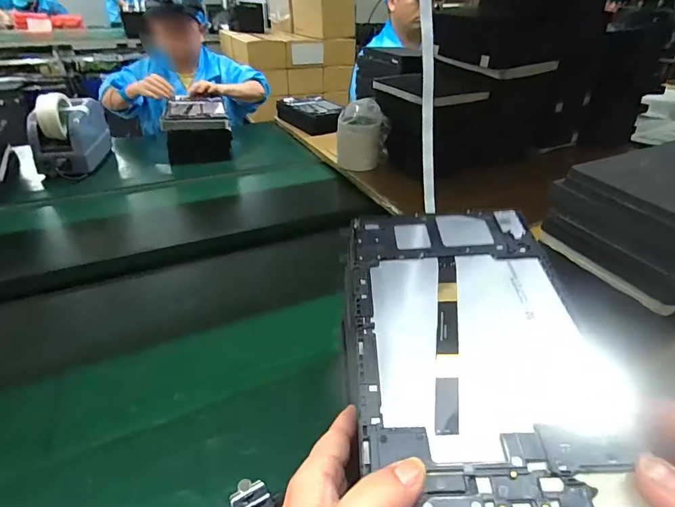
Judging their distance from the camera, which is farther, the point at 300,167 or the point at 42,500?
the point at 300,167

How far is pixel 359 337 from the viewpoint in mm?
270

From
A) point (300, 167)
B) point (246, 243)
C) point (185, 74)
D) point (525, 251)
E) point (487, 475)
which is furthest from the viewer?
point (185, 74)

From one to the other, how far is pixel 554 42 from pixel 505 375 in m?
0.876

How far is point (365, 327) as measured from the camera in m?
0.277

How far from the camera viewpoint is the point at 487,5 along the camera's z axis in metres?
0.876

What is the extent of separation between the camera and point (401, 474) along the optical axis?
19.2cm

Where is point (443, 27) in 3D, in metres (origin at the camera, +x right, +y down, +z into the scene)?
(0.240, -0.513, 0.908)

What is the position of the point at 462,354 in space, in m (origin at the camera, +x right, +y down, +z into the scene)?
(0.080, 0.065, 0.255)

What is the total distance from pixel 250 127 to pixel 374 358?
4.138ft

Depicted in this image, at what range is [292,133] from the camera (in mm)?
1183

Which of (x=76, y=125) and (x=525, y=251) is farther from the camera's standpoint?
(x=76, y=125)

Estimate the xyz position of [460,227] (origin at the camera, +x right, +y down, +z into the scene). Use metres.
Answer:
(0.108, -0.023, 0.351)

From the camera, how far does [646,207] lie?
1.267ft

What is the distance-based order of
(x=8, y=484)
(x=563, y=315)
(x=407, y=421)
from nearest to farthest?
1. (x=407, y=421)
2. (x=563, y=315)
3. (x=8, y=484)

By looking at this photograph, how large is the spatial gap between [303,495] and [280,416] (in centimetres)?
20.9

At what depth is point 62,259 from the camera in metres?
1.062

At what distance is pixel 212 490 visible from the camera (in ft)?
1.147

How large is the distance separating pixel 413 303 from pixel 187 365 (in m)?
0.318

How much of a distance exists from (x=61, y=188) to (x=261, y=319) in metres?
0.657

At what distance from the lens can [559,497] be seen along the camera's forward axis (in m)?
0.192

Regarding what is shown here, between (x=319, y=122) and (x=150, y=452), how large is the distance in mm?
930

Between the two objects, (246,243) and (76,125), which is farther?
(76,125)
